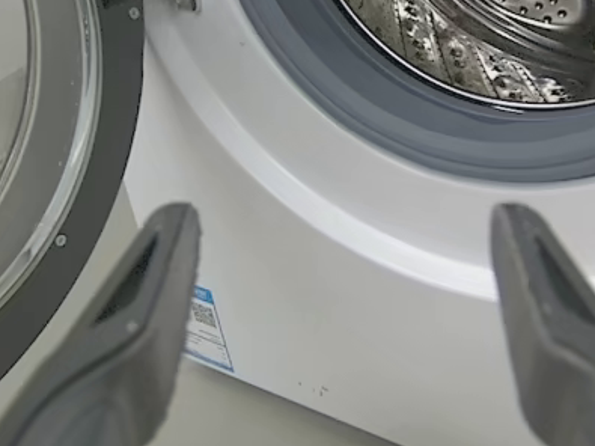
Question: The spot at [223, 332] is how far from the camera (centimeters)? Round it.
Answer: ~70 centimeters

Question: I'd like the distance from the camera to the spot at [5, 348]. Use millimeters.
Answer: ~468 millimeters

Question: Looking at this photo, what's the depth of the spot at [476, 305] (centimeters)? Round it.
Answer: ~51 centimeters

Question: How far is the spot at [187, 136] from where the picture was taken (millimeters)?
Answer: ~574 millimeters

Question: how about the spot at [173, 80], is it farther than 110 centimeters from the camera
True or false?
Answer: false

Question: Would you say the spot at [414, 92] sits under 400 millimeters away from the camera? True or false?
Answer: false

